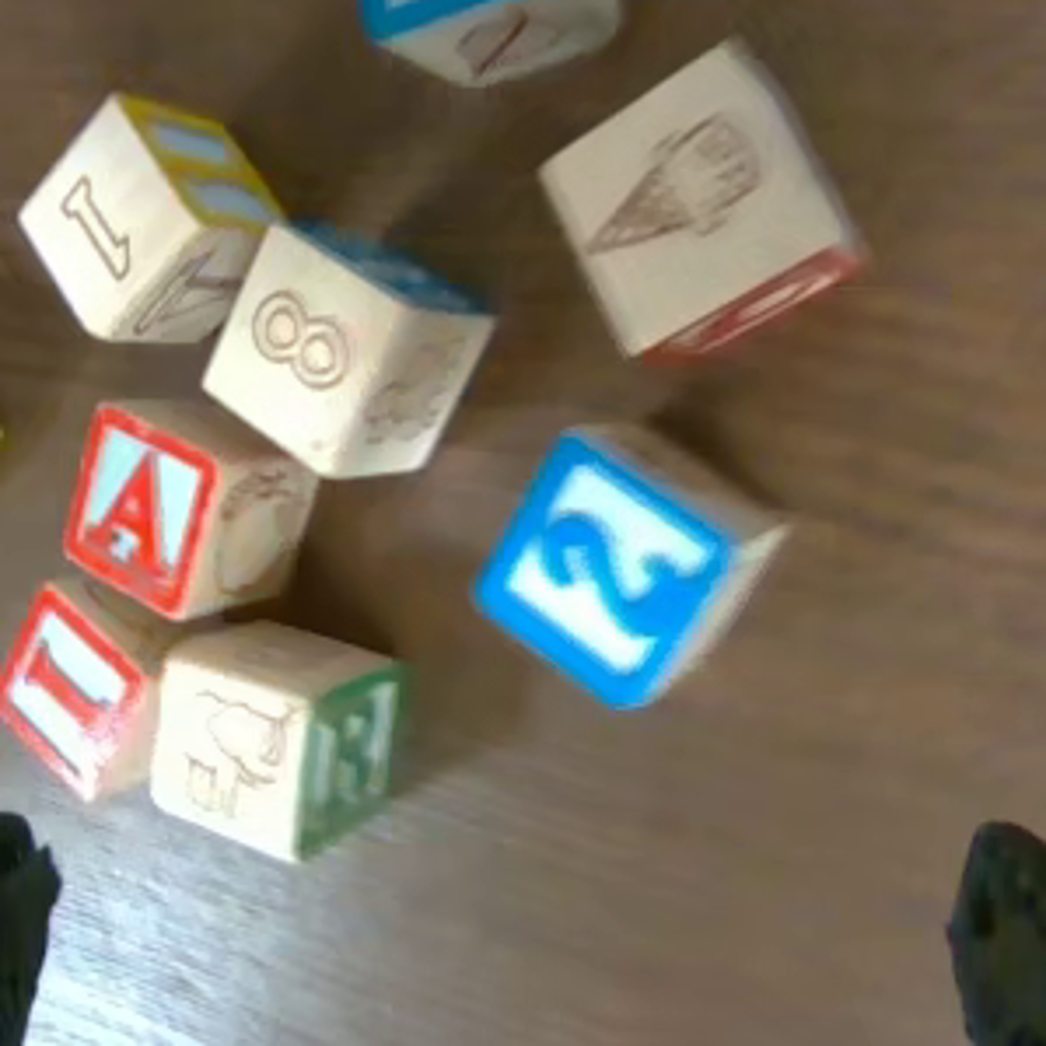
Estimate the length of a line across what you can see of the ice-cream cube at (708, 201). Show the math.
Actual size ≈ 3.4 cm
Edges: (585, 270), (805, 148)
Apparent size = √((805 − 585)² + (270 − 148)²) = 252 px
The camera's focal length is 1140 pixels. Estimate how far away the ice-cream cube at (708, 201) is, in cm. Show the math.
Distance from the camera = focal length × actual size ÷ apparent size = 1140 × 3.4 ÷ 252 = 15.4 cm
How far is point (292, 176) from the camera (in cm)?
22.2
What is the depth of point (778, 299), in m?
0.17
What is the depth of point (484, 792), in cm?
20.8
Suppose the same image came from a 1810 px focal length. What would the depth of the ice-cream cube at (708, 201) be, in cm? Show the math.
Distance from the camera = focal length × actual size ÷ apparent size = 1810 × 3.4 ÷ 252 = 24.4 cm
